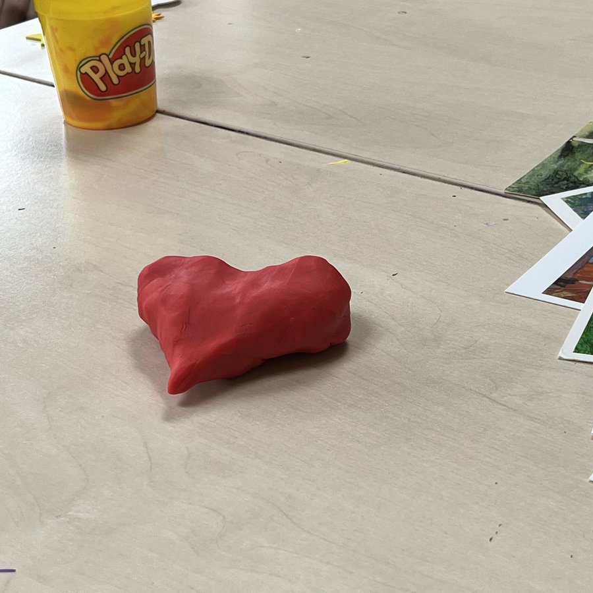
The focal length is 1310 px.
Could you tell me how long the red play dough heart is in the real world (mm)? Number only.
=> 78
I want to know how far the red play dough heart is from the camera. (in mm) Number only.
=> 496
